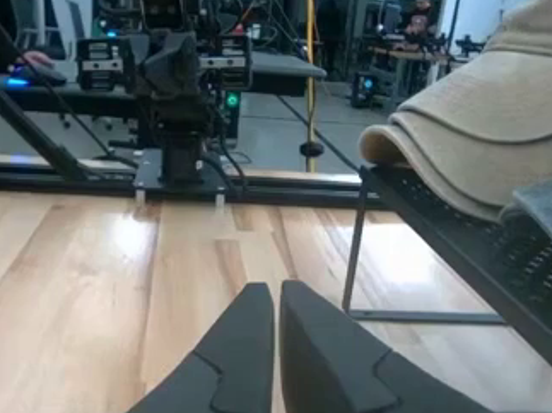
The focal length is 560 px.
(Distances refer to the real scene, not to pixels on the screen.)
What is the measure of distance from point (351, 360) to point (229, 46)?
531mm

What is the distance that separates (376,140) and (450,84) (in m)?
0.06

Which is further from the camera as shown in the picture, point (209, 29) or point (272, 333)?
point (209, 29)

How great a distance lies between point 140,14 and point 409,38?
5.50 metres

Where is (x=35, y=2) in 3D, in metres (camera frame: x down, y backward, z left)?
(-2.261, -5.910, 2.668)

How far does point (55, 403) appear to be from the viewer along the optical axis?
348 mm

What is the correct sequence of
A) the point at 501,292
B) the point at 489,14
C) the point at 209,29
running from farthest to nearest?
the point at 489,14
the point at 209,29
the point at 501,292

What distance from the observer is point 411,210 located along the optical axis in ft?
1.21

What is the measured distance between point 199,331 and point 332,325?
1.248ft

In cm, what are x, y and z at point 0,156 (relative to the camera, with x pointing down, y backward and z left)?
(-7.5, -78.4, 40.6)

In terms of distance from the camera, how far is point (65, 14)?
5656 millimetres

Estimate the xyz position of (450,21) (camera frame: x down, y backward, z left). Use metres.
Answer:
(-1.797, -5.558, -1.671)

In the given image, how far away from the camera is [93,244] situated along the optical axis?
1.916 feet

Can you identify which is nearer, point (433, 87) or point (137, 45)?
point (433, 87)

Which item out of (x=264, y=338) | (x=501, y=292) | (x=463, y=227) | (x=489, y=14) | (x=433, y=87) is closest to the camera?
(x=264, y=338)

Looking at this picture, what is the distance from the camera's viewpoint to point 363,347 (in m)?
0.08

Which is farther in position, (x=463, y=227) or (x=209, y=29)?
(x=209, y=29)

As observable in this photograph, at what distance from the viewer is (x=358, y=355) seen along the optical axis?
0.07 m

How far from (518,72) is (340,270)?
290mm

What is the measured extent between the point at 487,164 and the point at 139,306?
30.0cm

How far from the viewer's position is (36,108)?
117.7 cm

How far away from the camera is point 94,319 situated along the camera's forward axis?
44.6 cm

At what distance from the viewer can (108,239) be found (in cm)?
60.4
